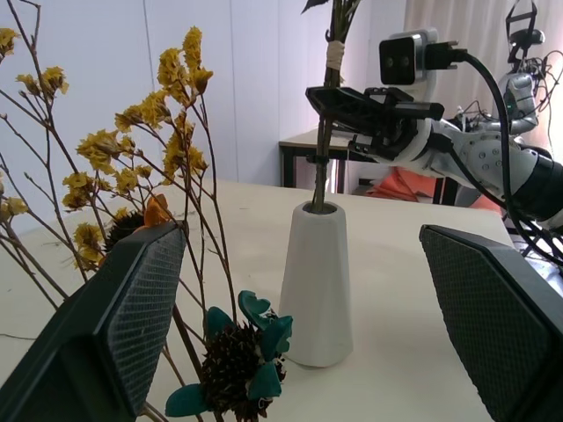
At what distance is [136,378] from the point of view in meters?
0.069

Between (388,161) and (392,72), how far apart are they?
3.15 inches

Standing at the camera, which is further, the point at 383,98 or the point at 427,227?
the point at 383,98

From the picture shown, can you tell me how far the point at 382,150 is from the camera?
0.309 metres

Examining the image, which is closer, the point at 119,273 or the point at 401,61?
the point at 119,273

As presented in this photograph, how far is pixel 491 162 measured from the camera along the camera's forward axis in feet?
1.053

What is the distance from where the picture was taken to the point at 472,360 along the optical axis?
0.077 meters

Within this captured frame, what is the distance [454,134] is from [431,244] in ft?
0.926

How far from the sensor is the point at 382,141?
0.989 feet

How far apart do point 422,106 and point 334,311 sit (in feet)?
0.599

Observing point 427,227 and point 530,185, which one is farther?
point 530,185

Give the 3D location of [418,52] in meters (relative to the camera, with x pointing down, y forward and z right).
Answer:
(-0.139, 0.296, 0.118)

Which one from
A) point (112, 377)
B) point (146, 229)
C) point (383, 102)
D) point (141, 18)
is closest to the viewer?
point (112, 377)

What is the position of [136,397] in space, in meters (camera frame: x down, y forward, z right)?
(0.037, 0.070, -0.029)

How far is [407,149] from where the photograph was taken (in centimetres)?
31.3

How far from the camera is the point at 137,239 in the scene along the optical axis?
81 millimetres

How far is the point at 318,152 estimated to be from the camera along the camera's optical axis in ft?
0.901

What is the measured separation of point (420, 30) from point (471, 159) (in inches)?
5.04

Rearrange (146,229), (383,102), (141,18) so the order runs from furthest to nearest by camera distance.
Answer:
(141,18) → (383,102) → (146,229)

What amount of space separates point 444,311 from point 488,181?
286mm

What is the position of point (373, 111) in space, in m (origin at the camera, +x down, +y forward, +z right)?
(-0.082, 0.279, 0.074)

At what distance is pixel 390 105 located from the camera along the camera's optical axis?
0.930ft

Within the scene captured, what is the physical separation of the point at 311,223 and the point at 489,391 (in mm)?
218
